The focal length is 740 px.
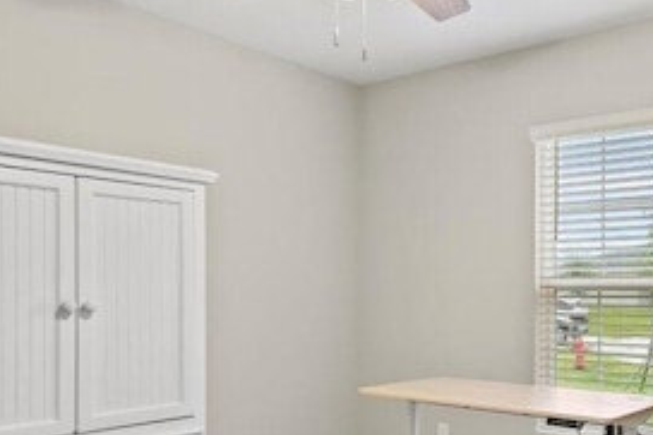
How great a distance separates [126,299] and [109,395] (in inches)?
14.5

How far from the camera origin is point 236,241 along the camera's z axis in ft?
13.3

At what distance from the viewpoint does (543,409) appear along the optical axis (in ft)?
8.96

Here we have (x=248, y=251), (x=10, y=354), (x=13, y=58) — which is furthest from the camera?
(x=248, y=251)

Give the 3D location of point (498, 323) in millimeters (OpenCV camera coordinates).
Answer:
(958, 589, 3993)

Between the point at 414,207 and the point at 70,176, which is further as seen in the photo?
the point at 414,207

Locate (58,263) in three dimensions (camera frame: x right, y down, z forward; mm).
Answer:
(-927, 178, 2787)

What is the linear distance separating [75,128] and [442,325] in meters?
2.15

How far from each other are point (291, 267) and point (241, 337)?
53cm

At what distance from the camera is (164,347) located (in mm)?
3060

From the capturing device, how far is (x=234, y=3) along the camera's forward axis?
144 inches

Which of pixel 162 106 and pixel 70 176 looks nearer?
pixel 70 176

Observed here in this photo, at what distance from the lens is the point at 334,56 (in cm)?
432

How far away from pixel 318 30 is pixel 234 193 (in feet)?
3.08

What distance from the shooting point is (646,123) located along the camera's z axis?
3467 millimetres

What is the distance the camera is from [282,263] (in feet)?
14.0

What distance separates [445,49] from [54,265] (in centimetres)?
234

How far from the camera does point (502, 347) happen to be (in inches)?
156

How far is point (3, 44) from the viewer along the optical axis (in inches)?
132

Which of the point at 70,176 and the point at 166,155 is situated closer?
the point at 70,176

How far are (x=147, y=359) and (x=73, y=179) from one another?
2.39ft

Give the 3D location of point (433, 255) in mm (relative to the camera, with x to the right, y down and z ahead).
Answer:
(641, 234, 4344)

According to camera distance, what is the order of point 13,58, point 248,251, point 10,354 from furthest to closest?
point 248,251 > point 13,58 > point 10,354
